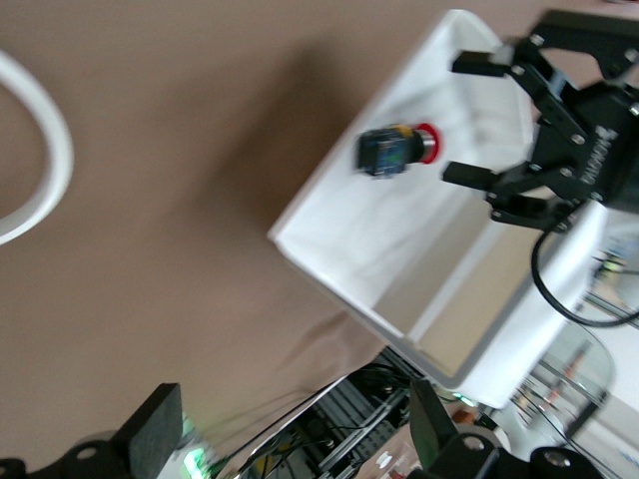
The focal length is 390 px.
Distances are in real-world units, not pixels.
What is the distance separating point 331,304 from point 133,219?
401 millimetres

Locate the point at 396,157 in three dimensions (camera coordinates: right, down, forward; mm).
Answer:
(65, -76, 340)

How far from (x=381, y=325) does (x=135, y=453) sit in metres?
0.33

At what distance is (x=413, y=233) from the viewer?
460mm

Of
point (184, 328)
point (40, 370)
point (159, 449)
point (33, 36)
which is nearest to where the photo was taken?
point (159, 449)

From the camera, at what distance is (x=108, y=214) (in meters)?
0.37

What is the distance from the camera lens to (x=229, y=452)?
0.72 meters

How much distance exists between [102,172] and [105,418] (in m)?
0.33

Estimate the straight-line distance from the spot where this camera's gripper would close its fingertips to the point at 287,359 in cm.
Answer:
55.1

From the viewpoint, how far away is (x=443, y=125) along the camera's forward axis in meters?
0.40

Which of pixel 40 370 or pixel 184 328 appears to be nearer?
pixel 40 370

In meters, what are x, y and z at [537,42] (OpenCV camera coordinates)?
(0.154, -0.145, 0.275)

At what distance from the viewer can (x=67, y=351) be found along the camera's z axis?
1.342ft

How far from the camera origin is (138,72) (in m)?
0.33

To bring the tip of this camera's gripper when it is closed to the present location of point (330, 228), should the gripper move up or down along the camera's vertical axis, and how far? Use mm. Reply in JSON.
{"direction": "up", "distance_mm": 77}

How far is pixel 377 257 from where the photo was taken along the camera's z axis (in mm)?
439

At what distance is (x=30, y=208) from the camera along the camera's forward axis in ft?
1.05

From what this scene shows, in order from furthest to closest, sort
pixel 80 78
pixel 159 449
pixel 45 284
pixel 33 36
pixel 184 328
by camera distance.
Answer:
pixel 184 328
pixel 45 284
pixel 80 78
pixel 33 36
pixel 159 449

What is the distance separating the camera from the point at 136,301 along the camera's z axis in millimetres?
435

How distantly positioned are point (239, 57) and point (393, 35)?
0.719 ft

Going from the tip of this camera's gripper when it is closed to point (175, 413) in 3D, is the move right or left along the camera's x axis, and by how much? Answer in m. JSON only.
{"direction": "left", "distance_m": 0.045}

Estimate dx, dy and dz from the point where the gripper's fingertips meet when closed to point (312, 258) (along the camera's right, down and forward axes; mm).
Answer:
(0, -48, 202)

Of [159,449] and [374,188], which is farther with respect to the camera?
[374,188]

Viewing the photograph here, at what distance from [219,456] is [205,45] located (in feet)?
2.21

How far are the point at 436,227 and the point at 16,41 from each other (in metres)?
0.42

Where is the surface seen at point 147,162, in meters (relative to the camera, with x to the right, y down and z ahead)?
(-0.168, -0.078, 0.369)

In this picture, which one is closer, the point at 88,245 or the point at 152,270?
the point at 88,245
